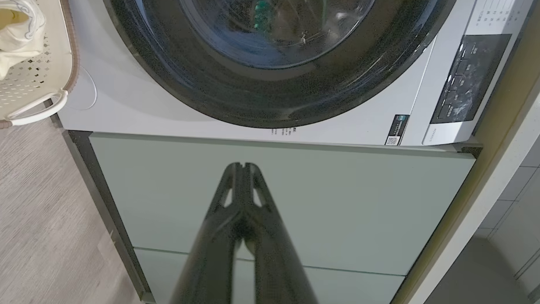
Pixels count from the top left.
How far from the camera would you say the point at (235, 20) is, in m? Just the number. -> 0.443
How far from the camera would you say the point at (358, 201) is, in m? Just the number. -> 0.637
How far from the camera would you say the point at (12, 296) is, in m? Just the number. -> 0.512
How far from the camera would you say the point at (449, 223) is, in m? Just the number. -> 0.675
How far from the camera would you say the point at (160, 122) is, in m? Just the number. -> 0.546
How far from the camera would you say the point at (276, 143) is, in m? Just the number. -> 0.564
